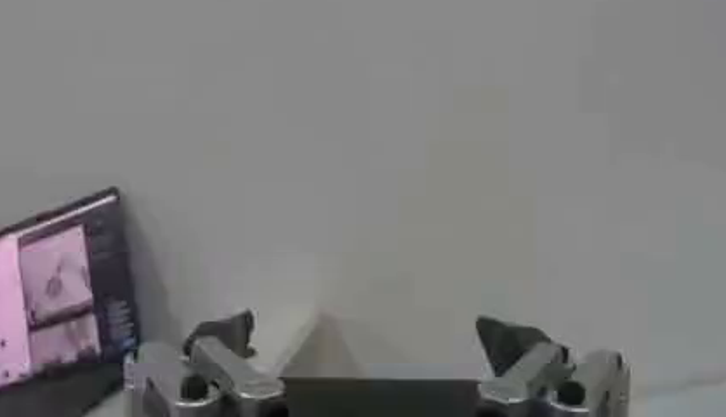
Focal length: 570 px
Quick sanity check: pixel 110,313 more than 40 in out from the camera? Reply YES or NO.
NO.
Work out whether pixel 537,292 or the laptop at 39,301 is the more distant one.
The laptop at 39,301.
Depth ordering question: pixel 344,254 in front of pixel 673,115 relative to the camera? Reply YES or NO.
NO.
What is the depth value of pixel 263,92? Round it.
30 in.
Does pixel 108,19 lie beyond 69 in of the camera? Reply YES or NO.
NO.
